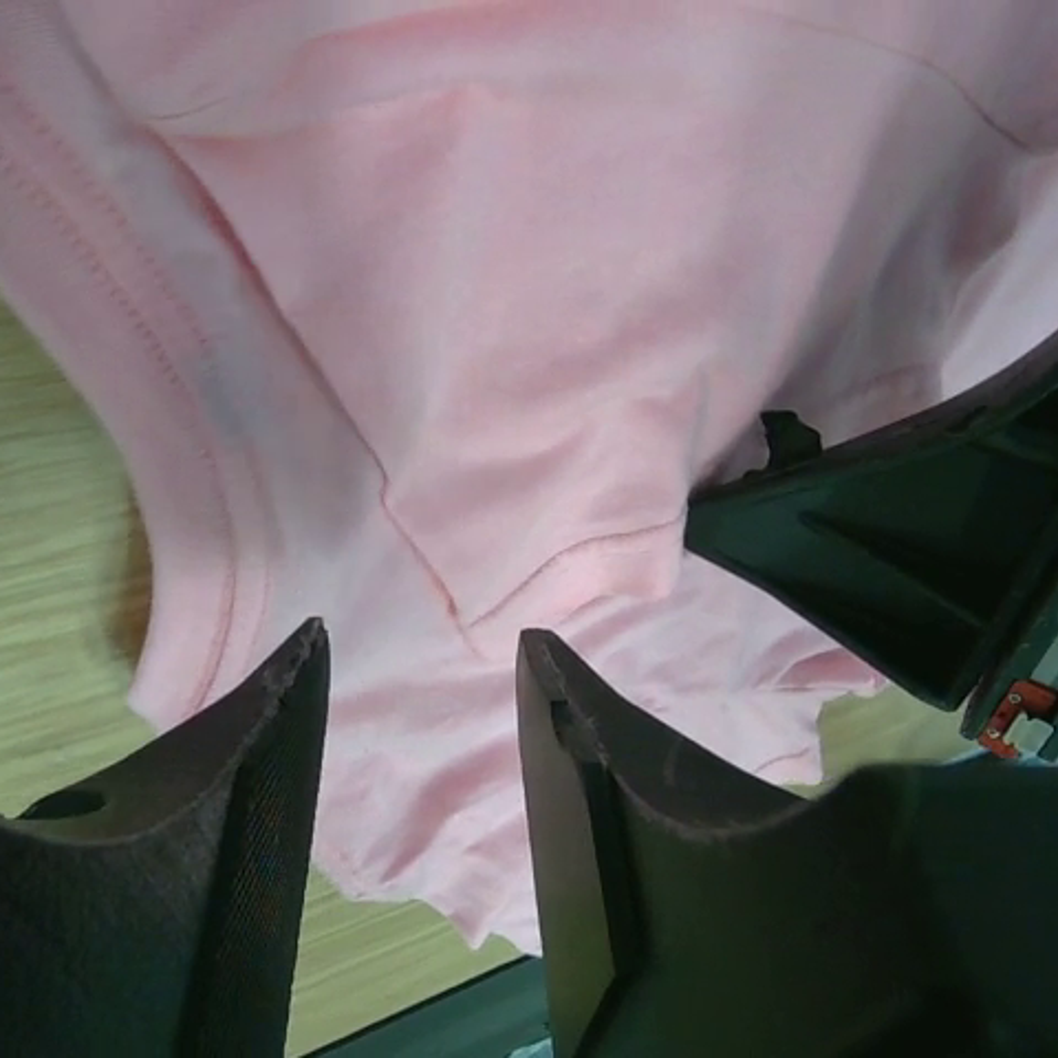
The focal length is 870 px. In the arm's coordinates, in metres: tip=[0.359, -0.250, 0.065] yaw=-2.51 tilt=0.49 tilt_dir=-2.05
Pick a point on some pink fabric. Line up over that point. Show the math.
Pink fabric: at (417, 287)
Spot straight below the gripper: (326, 487)
Gap right in the picture ≈ 0.019 m
Gap up in the picture ≈ 0.044 m
Picture right, in the arm's axes = (cos(yaw), sin(yaw)) = (cos(-2.51), sin(-2.51)) = (-0.807, -0.590)
Picture up, in the arm's axes = (-sin(yaw), cos(yaw)) = (0.590, -0.807)
Move = gap right × picture right + gap up × picture up = 0.019 × (-0.807, -0.590) + 0.044 × (0.590, -0.807) = (0.011, -0.047) m
Goal = tip + move = (0.359, -0.250) + (0.011, -0.047) = (0.370, -0.297) m
Length of the move = √(0.011² + (-0.047)²) = 0.048 m
Lined up to begin with (within 0.02 m)? 0.048 ≥ 0.02, so no
